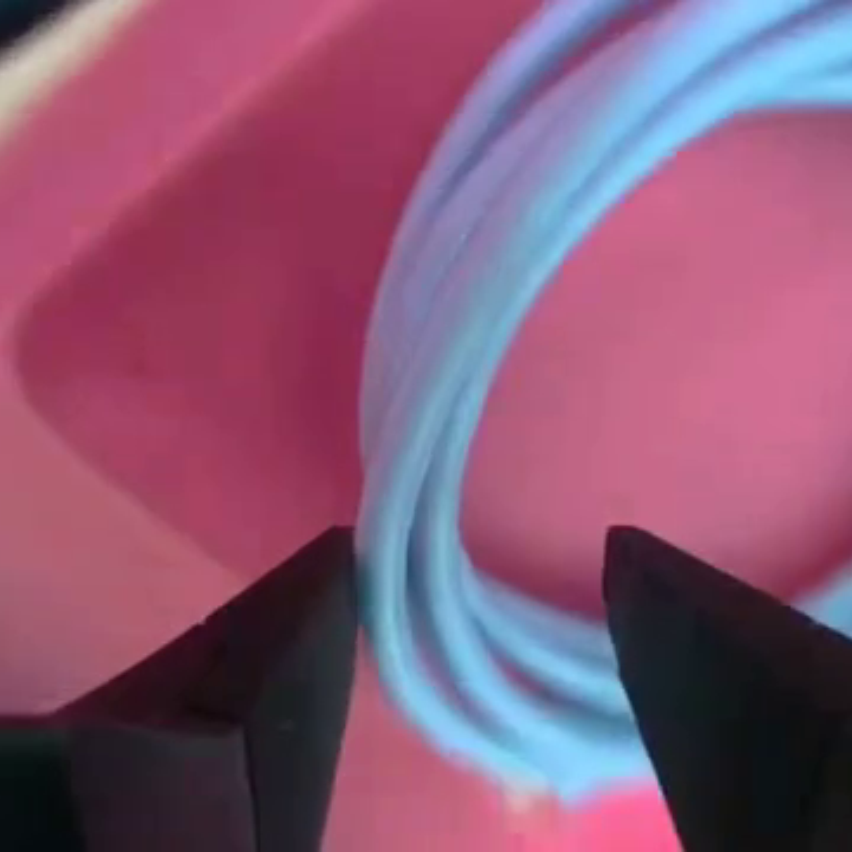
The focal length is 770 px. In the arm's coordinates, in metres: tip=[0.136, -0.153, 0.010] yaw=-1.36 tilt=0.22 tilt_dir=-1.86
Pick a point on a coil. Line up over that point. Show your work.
Coil: pixel (448, 450)
Spot straight below the gripper: (479, 548)
Error right in the image ≈ -0.005 m
Error up in the image ≈ 0.018 m
Image right, in the arm's axes = (cos(yaw), sin(yaw)) = (cos(-1.36), sin(-1.36)) = (0.209, -0.978)
Image up, in the arm's axes = (-sin(yaw), cos(yaw)) = (0.978, 0.209)
Move = error right × image right + error up × image up = -0.005 × (0.209, -0.978) + 0.018 × (0.978, 0.209) = (0.017, 0.009) m
New position = tip + move = (0.136, -0.153) + (0.017, 0.009) = (0.153, -0.144) m
Length of the move = √(0.017² + 0.009²) = 0.019 m
Already lined up (within 0.02 m)? 0.019 < 0.02, so yes
